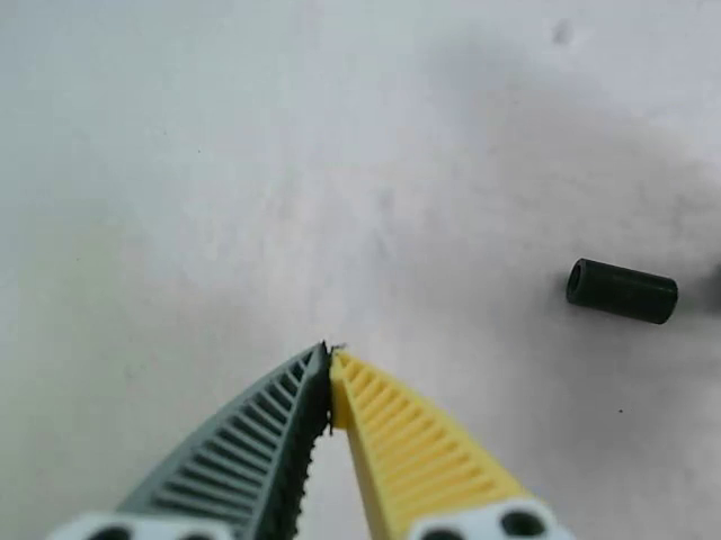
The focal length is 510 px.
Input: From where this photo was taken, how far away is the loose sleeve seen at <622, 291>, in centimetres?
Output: It's 18.6 cm away.
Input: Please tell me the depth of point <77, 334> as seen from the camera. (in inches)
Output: It's about 8.8 in away.
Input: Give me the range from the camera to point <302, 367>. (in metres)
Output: It's roughly 0.120 m from the lens.
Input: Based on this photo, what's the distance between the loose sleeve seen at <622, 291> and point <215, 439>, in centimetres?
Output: About 15.4 cm, straight-line.
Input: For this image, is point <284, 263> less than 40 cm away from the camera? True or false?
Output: true
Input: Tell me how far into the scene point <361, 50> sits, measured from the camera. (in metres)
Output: Estimated at 0.257 m.
